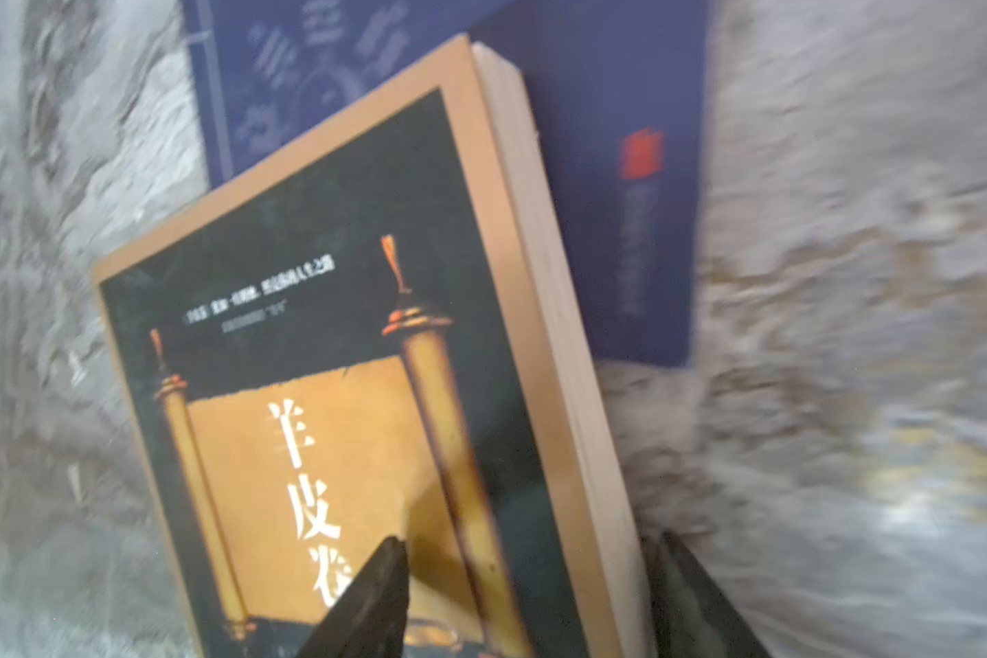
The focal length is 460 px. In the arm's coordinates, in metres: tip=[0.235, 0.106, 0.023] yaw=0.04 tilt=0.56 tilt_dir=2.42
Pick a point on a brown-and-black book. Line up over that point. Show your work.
Brown-and-black book: pixel (346, 324)
Where the gripper would land: (537, 563)
Error right in the picture ≈ -0.038 m
Error up in the picture ≈ 0.046 m
Picture right, in the arm's axes = (cos(yaw), sin(yaw)) = (cos(0.04), sin(0.04)) = (0.999, 0.040)
Picture up, in the arm's axes = (-sin(yaw), cos(yaw)) = (-0.040, 0.999)
Move = error right × picture right + error up × picture up = -0.038 × (0.999, 0.040) + 0.046 × (-0.040, 0.999) = (-0.040, 0.044) m
New position = tip + move = (0.235, 0.106) + (-0.040, 0.044) = (0.195, 0.150) m
Distance to move = √((-0.040)² + 0.044²) = 0.059 m
Lined up already (within 0.02 m)? 0.059 ≥ 0.02, so no
